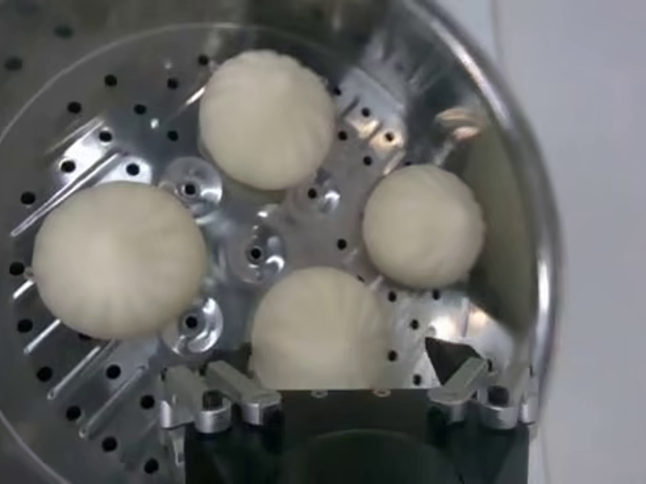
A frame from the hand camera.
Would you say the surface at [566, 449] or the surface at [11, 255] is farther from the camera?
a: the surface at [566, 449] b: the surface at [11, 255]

a

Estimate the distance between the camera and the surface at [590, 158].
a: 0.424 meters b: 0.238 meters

a

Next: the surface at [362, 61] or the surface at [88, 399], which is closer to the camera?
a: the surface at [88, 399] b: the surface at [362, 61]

a

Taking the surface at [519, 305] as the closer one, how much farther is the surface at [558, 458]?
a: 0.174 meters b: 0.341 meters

a

